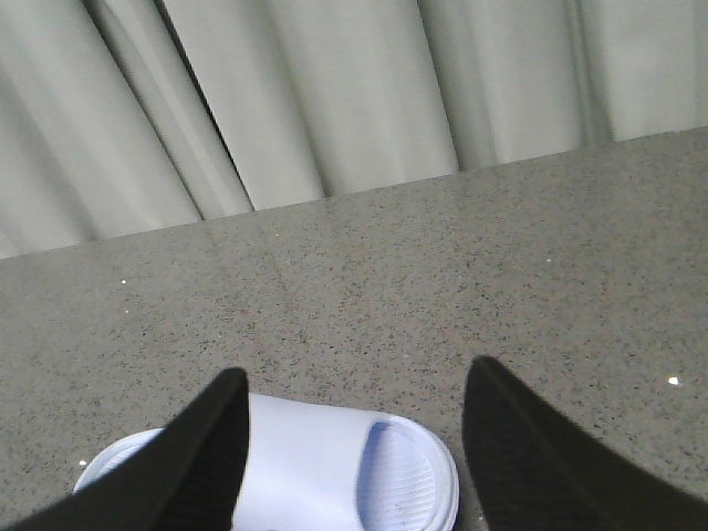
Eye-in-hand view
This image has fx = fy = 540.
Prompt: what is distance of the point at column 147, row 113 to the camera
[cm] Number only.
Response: 65.9

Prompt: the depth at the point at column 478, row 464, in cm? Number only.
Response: 10.6

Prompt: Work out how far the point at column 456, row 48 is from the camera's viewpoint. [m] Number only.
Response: 0.578

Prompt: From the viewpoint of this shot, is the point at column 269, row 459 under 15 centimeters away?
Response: No

